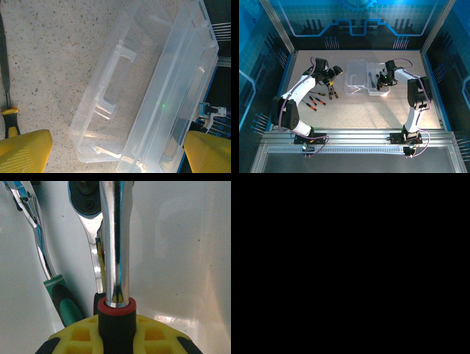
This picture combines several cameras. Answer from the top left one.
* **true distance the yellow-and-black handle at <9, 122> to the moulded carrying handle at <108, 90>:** 16.0 centimetres
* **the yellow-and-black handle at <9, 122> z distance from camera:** 16.7 centimetres
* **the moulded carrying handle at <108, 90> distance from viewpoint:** 27.3 centimetres
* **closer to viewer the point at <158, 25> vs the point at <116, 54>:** the point at <116, 54>
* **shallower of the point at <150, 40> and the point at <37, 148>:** the point at <37, 148>
